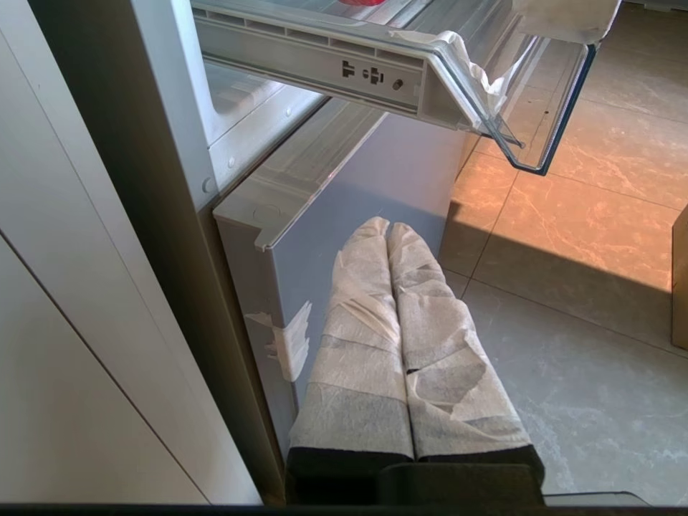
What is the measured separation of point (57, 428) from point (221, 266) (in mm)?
160

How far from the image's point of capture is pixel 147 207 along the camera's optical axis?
35.0 centimetres

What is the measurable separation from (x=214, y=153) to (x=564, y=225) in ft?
4.581

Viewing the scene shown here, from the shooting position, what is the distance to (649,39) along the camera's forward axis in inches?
94.40

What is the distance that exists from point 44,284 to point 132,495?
0.265 metres

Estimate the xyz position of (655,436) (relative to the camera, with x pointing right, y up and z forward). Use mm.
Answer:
(693, -399, 1033)

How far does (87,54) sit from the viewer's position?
0.264m

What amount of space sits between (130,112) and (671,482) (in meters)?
1.203

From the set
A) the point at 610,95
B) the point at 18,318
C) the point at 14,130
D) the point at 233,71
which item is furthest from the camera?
the point at 610,95

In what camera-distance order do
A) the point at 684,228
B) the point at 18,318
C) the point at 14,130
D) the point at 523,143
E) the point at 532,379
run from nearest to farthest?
the point at 14,130, the point at 18,318, the point at 523,143, the point at 532,379, the point at 684,228

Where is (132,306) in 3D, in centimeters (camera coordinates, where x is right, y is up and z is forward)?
(-15.7, -3.6, 34.5)

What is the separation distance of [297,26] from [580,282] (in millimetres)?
1278

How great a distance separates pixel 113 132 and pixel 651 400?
1247 millimetres

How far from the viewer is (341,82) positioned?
305mm

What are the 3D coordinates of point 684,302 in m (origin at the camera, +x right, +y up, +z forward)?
(0.870, -0.115, 1.194)

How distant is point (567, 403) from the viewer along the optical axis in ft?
3.567

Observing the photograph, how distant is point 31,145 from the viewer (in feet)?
0.765

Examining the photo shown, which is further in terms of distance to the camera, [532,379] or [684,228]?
[684,228]

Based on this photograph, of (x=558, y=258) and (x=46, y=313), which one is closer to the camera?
(x=46, y=313)

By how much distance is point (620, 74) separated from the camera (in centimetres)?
214.4

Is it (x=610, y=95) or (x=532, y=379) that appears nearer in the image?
(x=532, y=379)

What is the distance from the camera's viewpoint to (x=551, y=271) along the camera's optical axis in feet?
4.460

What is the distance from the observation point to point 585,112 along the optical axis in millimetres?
1925
